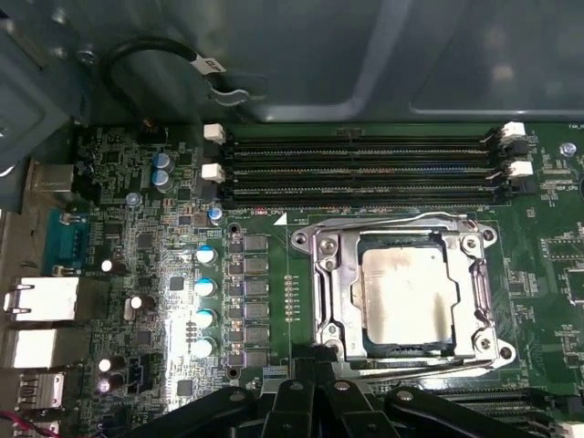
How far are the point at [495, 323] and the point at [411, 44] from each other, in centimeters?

13 centimeters

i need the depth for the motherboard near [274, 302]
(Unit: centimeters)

17 centimeters

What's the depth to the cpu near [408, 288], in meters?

0.17 meters

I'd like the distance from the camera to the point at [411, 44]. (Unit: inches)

6 inches

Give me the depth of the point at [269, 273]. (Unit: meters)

0.17 meters

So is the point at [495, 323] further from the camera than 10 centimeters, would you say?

Yes

